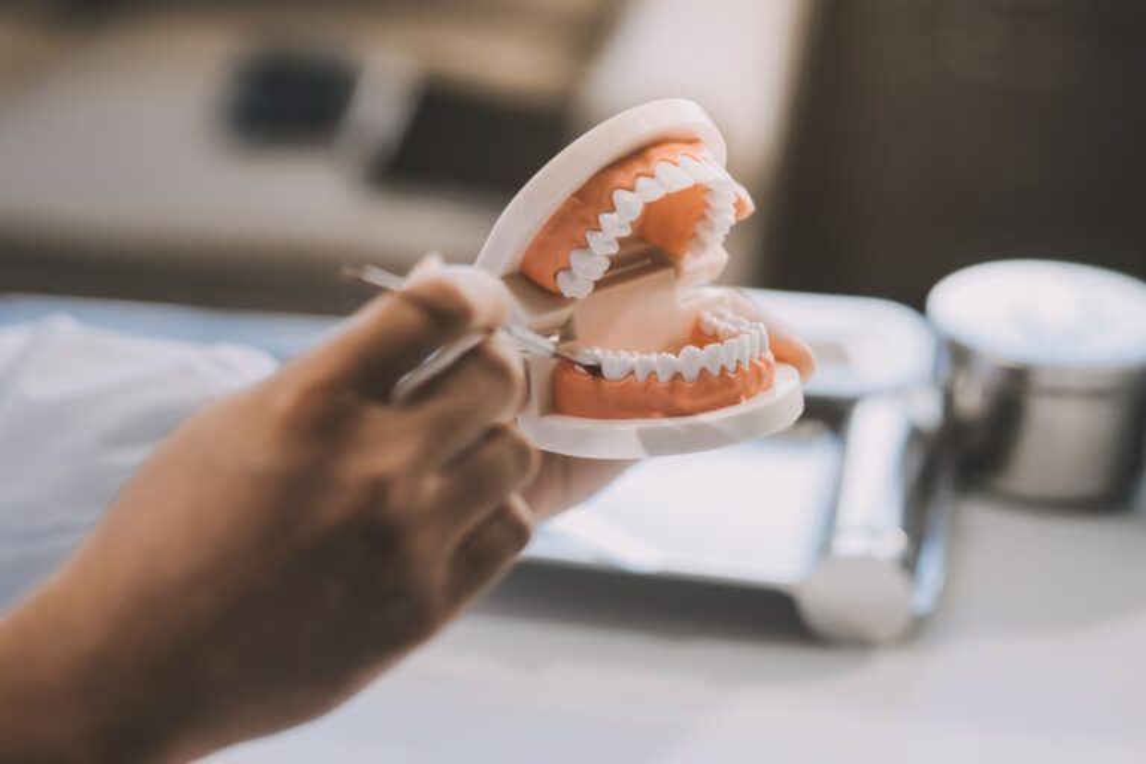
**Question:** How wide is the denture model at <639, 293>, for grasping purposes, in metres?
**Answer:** Just about 0.061 m.

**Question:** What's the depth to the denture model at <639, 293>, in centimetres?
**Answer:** I'd say 60.2 cm.

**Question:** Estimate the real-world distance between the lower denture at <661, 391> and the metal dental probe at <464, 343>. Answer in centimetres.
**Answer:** 8.0 cm

